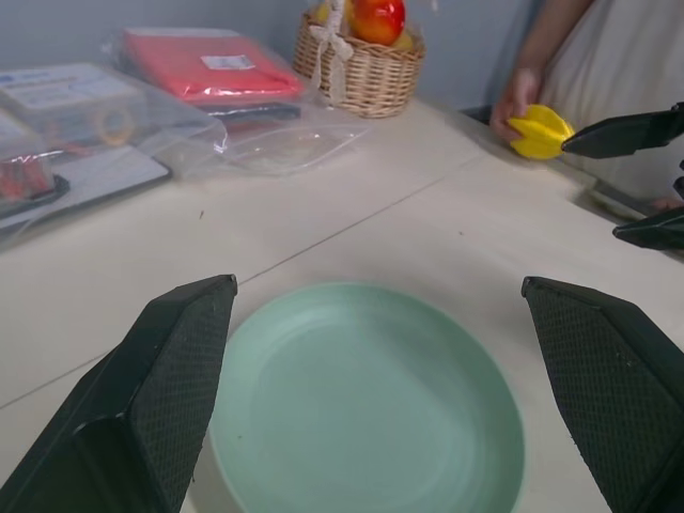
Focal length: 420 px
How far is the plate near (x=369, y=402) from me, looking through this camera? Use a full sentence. Relative to the camera, the plate near (x=369, y=402) sits at a depth of 27.4 centimeters.
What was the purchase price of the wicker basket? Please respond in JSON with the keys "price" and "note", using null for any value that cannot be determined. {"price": null, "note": "The purchase price cannot be determined from the photo."}
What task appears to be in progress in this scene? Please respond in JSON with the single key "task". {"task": "A person and a gripper appear to be passing a yellow object between them"}
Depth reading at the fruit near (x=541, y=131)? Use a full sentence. The camera is separated from the fruit near (x=541, y=131) by 61.1 centimeters.
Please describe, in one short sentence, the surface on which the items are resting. The items are resting on a pale, off-white tabletop with a visible seam.
